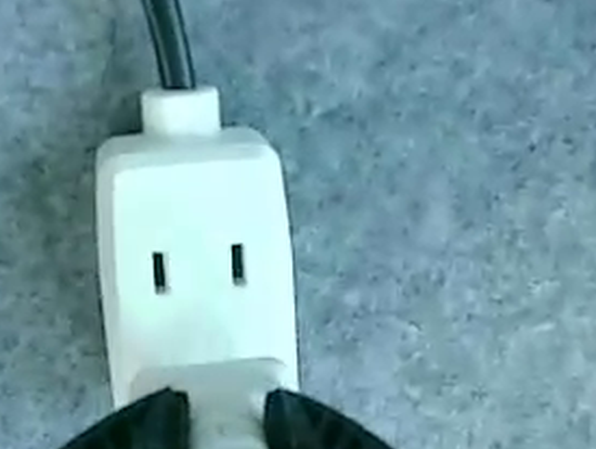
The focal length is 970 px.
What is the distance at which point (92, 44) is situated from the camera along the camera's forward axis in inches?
5.37

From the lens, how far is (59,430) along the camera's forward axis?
15.6cm

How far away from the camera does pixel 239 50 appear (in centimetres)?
13.9

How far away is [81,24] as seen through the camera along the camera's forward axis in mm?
135

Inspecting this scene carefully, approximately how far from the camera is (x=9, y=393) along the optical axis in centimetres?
15.1

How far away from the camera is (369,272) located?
0.153m

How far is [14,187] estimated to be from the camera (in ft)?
0.462
